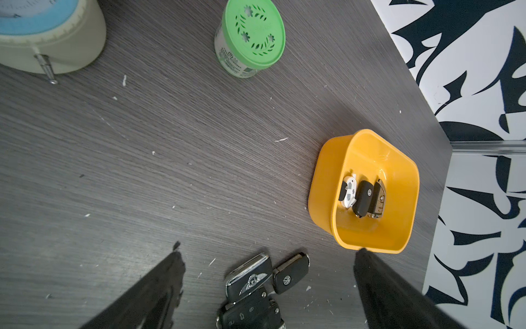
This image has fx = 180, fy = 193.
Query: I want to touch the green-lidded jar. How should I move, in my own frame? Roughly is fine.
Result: 0.02m to the left, 0.10m up, 0.15m forward
